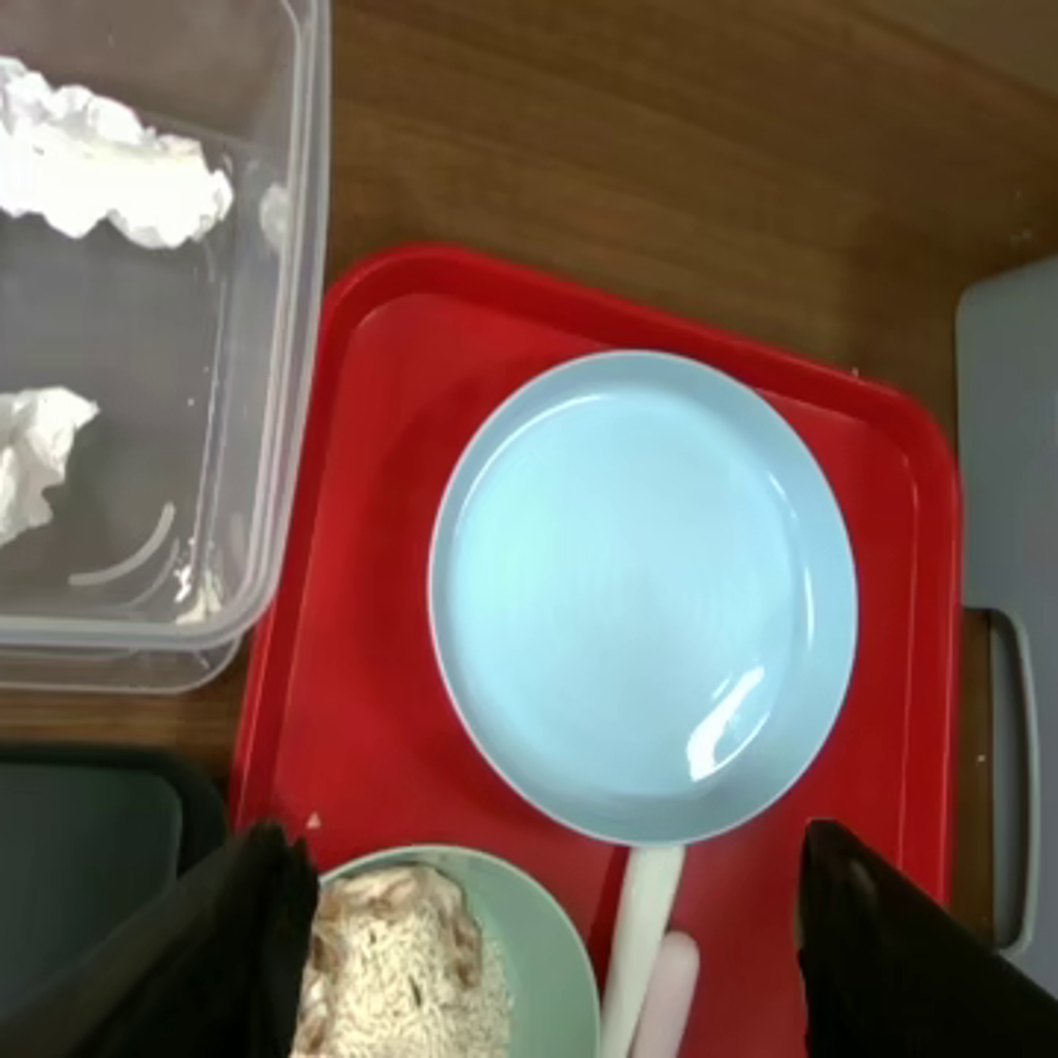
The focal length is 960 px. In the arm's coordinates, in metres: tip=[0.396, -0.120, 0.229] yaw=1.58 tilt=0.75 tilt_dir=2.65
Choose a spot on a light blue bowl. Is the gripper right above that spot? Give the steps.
Light blue bowl: pixel (642, 562)
Where the gripper would land: (254, 754)
Offset right in the picture ≈ 0.144 m
Offset up in the picture ≈ 0.073 m
Picture right, in the arm's axes = (cos(yaw), sin(yaw)) = (cos(1.58), sin(1.58)) = (-0.009, 1.000)
Picture up, in the arm's axes = (-sin(yaw), cos(yaw)) = (-1.000, -0.009)
Move = offset right × picture right + offset up × picture up = 0.144 × (-0.009, 1.000) + 0.073 × (-1.000, -0.009) = (-0.074, 0.143) m
Target = tip + move = (0.396, -0.120) + (-0.074, 0.143) = (0.322, 0.023) m
Length of the move = √((-0.074)² + 0.143²) = 0.161 m
Lined up (within 0.02 m)? 0.161 ≥ 0.02, so no
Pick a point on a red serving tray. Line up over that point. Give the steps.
Red serving tray: pixel (451, 324)
Where the gripper would land: (254, 754)
Offset right in the picture ≈ 0.061 m
Offset up in the picture ≈ 0.156 m
Picture right, in the arm's axes = (cos(yaw), sin(yaw)) = (cos(1.58), sin(1.58)) = (-0.009, 1.000)
Picture up, in the arm's axes = (-sin(yaw), cos(yaw)) = (-1.000, -0.009)
Move = offset right × picture right + offset up × picture up = 0.061 × (-0.009, 1.000) + 0.156 × (-1.000, -0.009) = (-0.157, 0.060) m
Target = tip + move = (0.396, -0.120) + (-0.157, 0.060) = (0.239, -0.060) m
Length of the move = √((-0.157)² + 0.060²) = 0.168 m
Lined up to begin with (within 0.02 m)? 0.168 ≥ 0.02, so no
